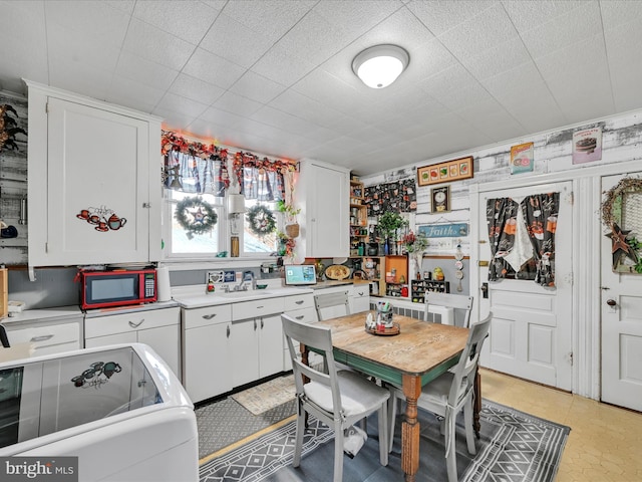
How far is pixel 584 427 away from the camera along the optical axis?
7.69 feet

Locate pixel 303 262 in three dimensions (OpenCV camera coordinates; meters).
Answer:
(-0.23, 0.29, 4.05)

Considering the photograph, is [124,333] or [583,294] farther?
[583,294]

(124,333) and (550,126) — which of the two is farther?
(550,126)

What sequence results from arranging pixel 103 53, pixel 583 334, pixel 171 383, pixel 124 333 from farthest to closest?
pixel 583 334, pixel 124 333, pixel 103 53, pixel 171 383

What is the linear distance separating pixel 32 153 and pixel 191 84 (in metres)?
1.21

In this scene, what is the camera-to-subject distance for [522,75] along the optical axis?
2.06 meters

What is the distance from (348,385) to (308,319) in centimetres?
154

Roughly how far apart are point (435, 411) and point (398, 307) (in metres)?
2.21

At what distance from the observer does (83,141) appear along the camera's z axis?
2.34 m

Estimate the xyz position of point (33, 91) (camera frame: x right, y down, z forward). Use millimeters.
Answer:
(-2021, -1047, 2143)

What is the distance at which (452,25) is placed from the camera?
64.0 inches

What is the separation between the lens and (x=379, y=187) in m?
4.60

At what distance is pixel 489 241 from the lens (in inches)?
134

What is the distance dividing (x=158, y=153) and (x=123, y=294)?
49.1 inches

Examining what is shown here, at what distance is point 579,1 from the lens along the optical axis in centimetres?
146

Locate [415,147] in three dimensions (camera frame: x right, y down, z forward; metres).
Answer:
(1.09, -1.08, 3.51)

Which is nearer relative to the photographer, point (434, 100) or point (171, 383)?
point (171, 383)

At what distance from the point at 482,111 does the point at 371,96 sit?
1019mm

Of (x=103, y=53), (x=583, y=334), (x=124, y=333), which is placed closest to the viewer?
(x=103, y=53)

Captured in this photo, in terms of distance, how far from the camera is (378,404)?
6.03ft

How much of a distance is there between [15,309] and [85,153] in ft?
3.98

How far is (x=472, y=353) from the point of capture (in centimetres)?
189
